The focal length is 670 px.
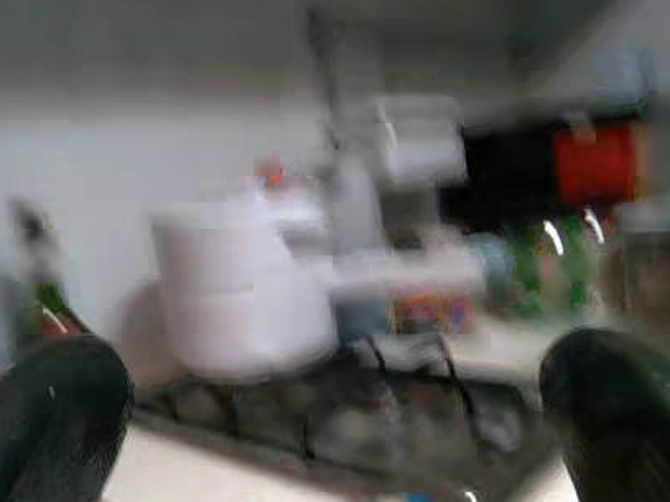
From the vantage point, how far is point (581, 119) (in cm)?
106.8

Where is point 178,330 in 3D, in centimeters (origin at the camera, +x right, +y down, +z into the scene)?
(-16.4, 8.3, 68.5)

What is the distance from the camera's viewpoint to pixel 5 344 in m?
0.697

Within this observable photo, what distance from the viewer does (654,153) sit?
1.083 metres

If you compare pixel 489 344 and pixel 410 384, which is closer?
pixel 410 384

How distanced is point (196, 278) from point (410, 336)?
0.353 meters

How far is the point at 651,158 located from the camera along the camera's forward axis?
3.516 feet

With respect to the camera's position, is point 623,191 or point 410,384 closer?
point 410,384

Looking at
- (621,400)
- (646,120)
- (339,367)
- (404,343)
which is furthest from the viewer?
(646,120)

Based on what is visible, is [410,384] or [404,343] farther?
[404,343]

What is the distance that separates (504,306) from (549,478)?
0.483 m

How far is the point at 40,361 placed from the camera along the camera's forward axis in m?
0.081

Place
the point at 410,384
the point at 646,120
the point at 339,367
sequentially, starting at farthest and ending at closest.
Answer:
1. the point at 646,120
2. the point at 339,367
3. the point at 410,384

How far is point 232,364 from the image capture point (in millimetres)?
663

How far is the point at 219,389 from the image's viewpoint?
736 millimetres

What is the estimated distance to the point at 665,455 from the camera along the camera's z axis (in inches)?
2.76

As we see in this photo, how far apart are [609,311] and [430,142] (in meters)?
0.385

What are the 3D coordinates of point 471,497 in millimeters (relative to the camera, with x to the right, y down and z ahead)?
(94, 171, 455)

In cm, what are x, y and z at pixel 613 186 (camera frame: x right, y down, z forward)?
(41.5, -9.3, 104.6)

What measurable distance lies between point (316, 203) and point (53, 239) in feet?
1.007

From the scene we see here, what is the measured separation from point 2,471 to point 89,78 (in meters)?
0.823

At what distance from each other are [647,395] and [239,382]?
2.247 feet

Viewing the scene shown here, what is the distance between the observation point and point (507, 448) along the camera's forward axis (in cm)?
52.4
